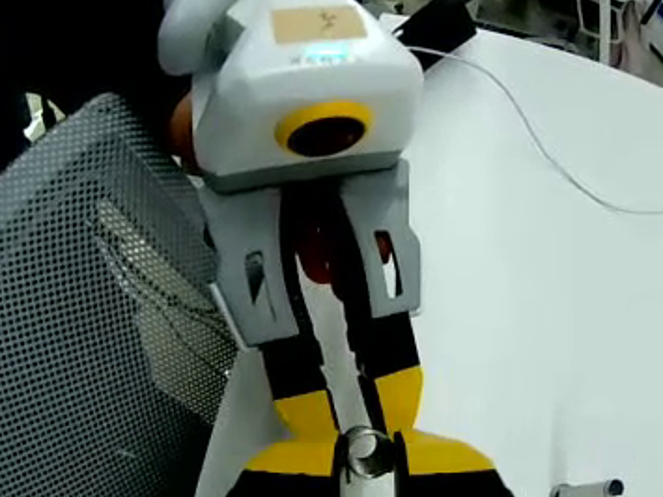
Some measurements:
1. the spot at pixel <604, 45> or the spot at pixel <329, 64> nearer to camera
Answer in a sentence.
The spot at pixel <329, 64> sits closer.
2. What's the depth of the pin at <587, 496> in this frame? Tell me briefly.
Estimated at 14.3 centimetres.
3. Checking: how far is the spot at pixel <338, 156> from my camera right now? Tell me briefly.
Around 13.5 centimetres.
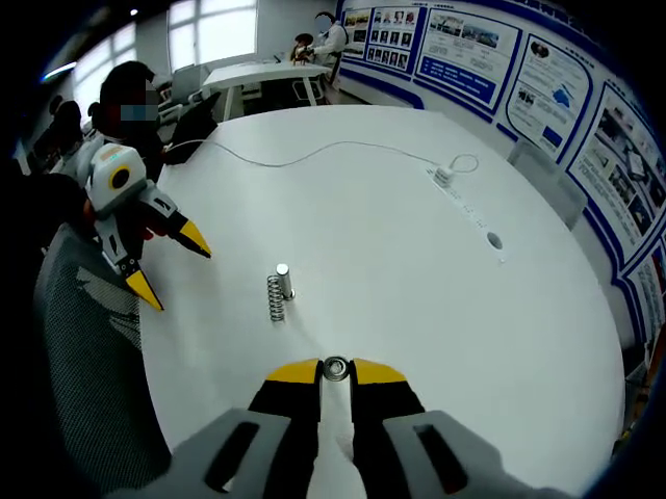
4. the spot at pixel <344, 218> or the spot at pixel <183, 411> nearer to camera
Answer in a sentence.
The spot at pixel <183, 411> sits closer.
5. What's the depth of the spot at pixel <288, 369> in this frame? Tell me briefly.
Estimated at 8.6 centimetres.
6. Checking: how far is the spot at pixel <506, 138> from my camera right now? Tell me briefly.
Around 133.5 centimetres.
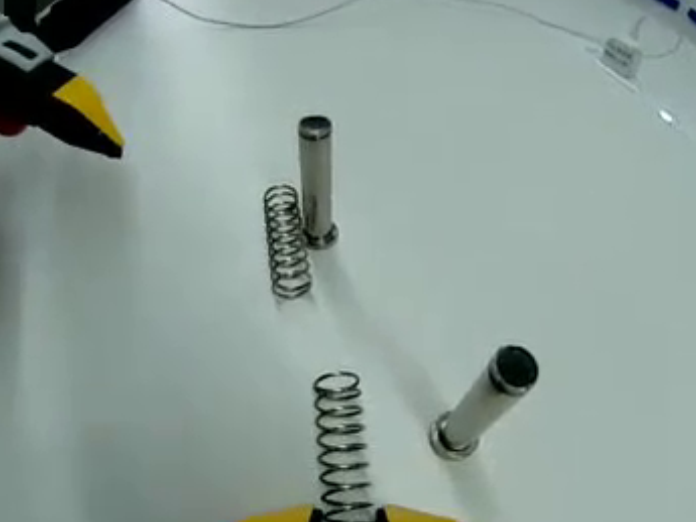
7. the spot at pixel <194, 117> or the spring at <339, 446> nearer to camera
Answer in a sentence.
The spring at <339, 446> sits closer.
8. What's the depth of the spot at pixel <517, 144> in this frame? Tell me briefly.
Estimated at 24.1 centimetres.
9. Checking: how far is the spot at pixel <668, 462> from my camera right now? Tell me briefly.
Around 12.3 centimetres.
